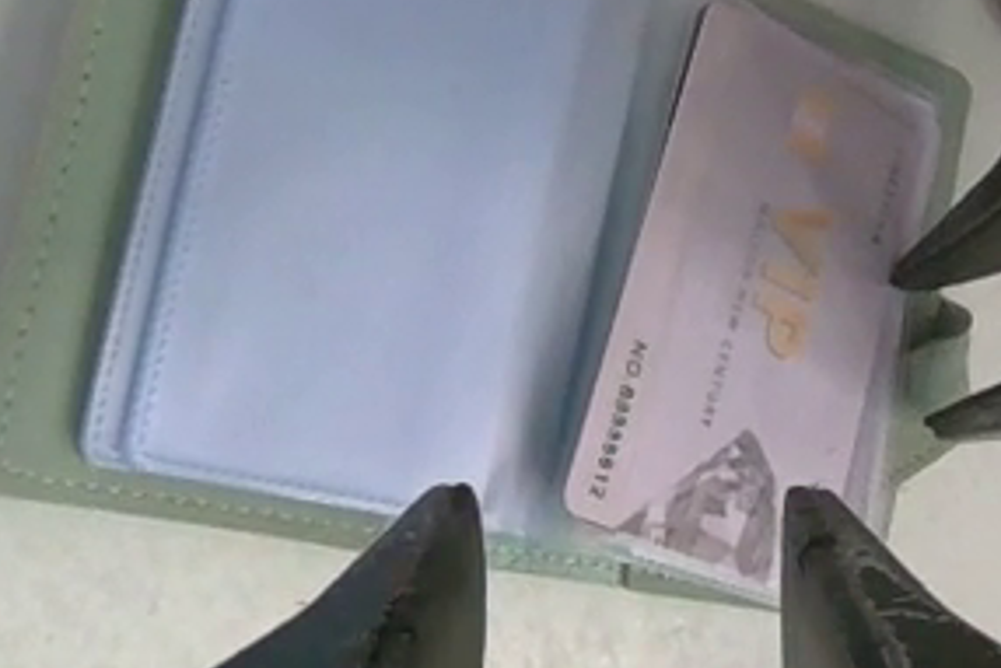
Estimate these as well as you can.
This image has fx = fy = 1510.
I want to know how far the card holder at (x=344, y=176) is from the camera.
In this image, the depth of the card holder at (x=344, y=176) is roughly 21.3 centimeters.
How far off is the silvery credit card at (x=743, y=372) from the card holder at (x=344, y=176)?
Straight-line distance, the card holder at (x=344, y=176) to the silvery credit card at (x=743, y=372): 7.2 centimeters.
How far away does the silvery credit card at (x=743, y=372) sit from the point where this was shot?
The silvery credit card at (x=743, y=372) has a depth from the camera of 24.4 centimeters.
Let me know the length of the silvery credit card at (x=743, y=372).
End to end, the silvery credit card at (x=743, y=372) spans about 8.9 centimeters.
